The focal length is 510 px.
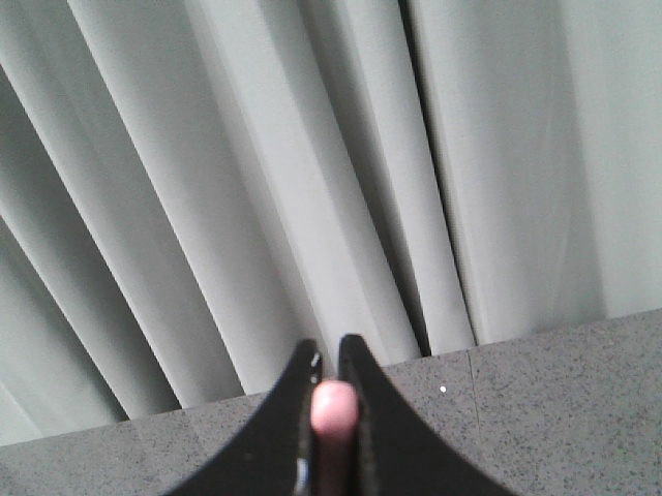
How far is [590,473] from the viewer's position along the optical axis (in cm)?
30.6

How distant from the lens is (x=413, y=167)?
41.6 cm

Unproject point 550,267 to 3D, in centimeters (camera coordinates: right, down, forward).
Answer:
(19.8, 2.8, 45.4)

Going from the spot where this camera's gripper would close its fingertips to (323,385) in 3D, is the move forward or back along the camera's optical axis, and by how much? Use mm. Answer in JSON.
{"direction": "back", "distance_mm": 29}

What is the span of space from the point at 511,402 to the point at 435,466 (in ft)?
1.165

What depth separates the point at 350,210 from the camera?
43.9 cm

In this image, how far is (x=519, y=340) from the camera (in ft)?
1.482

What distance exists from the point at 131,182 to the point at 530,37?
37.1cm

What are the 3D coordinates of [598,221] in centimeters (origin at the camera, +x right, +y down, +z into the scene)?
(23.6, -1.3, 44.8)

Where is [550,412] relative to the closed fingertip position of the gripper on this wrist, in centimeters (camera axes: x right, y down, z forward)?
(15.4, 9.2, 24.4)

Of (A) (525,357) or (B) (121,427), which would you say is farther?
(B) (121,427)

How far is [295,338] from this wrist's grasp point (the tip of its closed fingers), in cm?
42.7

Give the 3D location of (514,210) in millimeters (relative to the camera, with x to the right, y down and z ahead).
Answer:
(157, -22, 430)

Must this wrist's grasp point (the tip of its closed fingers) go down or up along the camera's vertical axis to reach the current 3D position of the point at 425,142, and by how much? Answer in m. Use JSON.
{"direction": "up", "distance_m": 0.108}

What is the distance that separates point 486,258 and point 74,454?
18.04 inches

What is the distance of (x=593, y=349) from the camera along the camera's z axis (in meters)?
0.407

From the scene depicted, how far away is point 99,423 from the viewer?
22.78 inches

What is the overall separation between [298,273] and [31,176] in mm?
272

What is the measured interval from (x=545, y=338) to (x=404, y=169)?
0.190 metres

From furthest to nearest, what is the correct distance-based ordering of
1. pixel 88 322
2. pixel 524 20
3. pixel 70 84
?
pixel 88 322, pixel 70 84, pixel 524 20

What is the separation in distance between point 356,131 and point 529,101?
0.142m

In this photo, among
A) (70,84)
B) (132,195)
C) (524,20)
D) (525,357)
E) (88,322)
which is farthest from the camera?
(88,322)

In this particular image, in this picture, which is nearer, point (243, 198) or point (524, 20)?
point (524, 20)

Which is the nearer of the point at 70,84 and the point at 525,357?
the point at 525,357

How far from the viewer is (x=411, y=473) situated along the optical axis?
6.4 centimetres

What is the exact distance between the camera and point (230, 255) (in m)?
0.488

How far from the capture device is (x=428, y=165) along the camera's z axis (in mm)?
419
